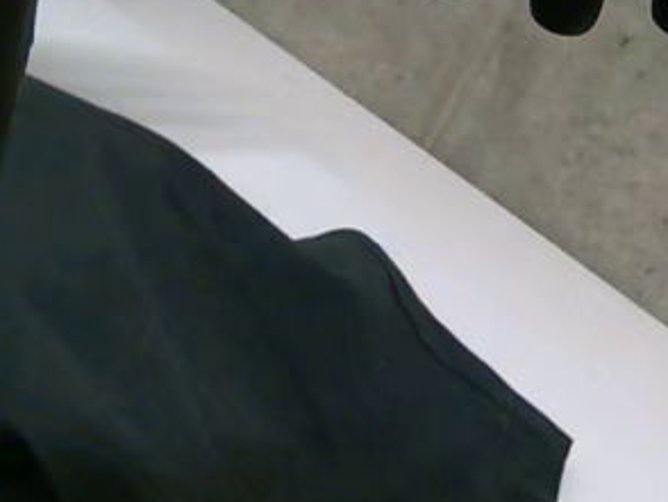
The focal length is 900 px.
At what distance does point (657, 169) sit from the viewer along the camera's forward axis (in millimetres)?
642

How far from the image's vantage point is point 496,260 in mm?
584

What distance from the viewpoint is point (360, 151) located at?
65.0 cm

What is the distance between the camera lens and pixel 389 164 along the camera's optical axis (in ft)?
2.154

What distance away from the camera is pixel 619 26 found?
64.8cm

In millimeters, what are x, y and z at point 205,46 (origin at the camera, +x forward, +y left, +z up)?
(693, 94, 150)

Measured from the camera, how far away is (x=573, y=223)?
0.682 metres

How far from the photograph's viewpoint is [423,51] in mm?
739

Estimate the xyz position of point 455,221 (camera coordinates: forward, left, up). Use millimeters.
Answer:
(617, -84, 20)

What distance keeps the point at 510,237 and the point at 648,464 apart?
0.830 ft

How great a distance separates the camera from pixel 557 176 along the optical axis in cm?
68.6

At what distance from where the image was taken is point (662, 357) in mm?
578

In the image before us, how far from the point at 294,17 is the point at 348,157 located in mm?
232

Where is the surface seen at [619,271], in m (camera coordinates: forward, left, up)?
(0.664, -0.216, -0.015)
